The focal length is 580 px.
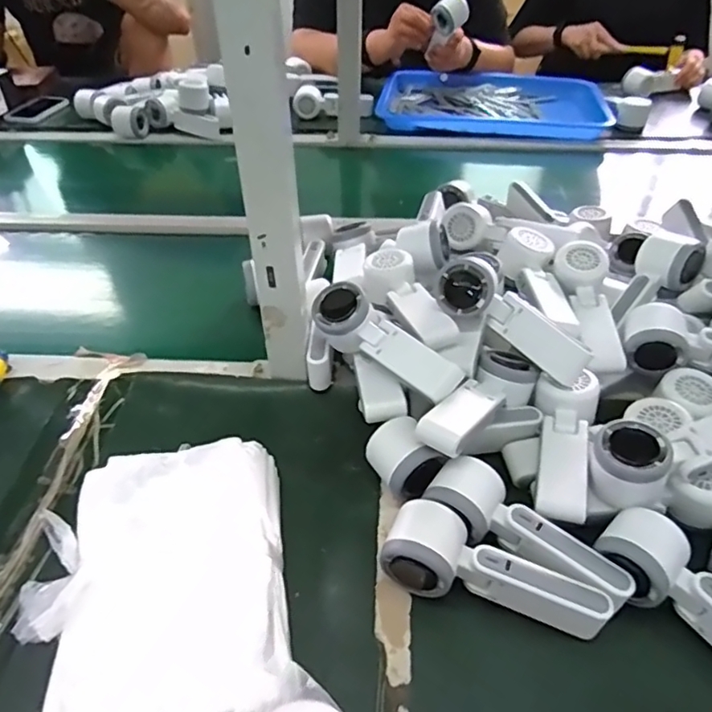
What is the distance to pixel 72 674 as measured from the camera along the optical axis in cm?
37.1

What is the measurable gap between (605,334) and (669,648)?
29.0 cm

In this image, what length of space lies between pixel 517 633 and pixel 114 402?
437mm

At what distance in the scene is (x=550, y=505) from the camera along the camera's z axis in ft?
1.554

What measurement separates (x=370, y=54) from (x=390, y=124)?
228 mm

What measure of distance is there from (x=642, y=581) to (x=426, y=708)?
18.5 centimetres

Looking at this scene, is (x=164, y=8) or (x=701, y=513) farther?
(x=164, y=8)

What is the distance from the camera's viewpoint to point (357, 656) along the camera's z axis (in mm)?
429

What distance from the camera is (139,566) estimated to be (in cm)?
43.0

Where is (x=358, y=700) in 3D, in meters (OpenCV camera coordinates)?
(0.002, 0.239, 0.405)

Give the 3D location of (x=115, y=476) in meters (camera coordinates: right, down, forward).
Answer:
(-0.204, 0.102, 0.493)

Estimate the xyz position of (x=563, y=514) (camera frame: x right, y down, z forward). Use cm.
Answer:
(16.8, 12.8, 47.0)

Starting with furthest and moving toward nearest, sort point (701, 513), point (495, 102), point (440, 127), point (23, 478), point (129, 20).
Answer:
point (129, 20) → point (495, 102) → point (440, 127) → point (23, 478) → point (701, 513)

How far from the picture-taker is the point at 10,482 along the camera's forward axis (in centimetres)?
54.4

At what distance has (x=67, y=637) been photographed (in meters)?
0.392

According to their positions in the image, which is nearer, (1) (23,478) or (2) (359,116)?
(1) (23,478)

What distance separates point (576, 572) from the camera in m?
0.445

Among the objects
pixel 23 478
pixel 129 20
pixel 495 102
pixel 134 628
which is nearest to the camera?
pixel 134 628

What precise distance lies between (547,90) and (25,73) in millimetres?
1214

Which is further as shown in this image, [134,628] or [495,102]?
[495,102]

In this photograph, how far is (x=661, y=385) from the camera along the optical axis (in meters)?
0.563

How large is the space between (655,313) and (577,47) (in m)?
1.144

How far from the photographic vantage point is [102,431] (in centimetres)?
58.1
